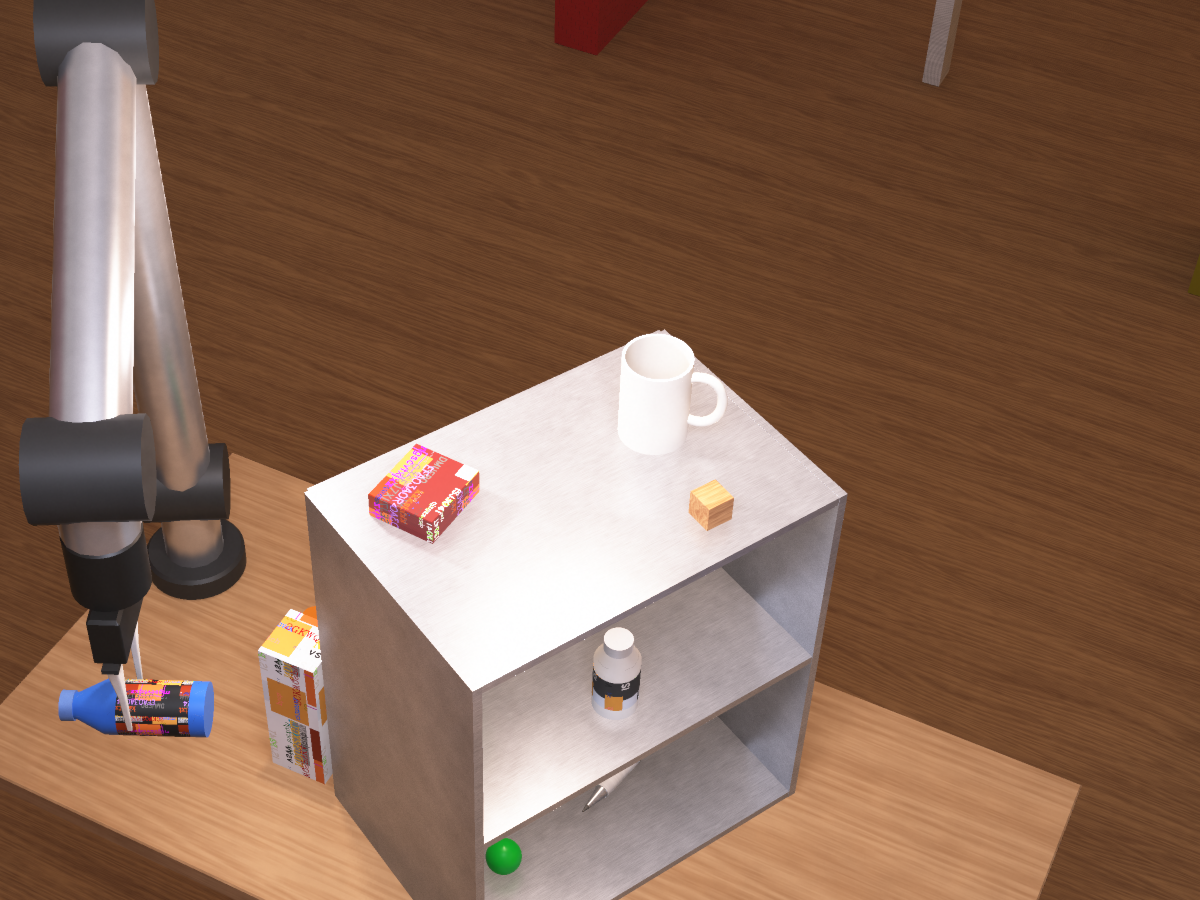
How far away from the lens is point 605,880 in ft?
6.968

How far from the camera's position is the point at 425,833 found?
1.975 metres

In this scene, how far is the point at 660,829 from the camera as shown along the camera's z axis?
217.5 centimetres

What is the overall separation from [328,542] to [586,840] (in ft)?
1.704

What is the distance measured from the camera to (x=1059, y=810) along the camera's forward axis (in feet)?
7.299

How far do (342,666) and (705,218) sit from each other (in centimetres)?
230.6

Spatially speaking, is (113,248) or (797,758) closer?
(113,248)

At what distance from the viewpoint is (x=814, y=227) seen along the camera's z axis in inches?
161.91

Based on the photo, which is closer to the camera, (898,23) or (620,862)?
(620,862)

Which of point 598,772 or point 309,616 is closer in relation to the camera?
point 598,772

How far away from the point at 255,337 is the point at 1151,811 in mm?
1888

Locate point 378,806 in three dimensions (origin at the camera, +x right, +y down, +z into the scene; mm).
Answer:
(-238, 383, 2077)

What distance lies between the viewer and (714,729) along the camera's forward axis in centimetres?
227.9

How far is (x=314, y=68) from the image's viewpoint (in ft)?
14.701

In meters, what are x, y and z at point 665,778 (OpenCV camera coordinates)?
(0.075, 0.378, 2.225)

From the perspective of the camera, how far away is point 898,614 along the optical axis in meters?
3.332

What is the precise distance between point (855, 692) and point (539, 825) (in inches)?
45.03
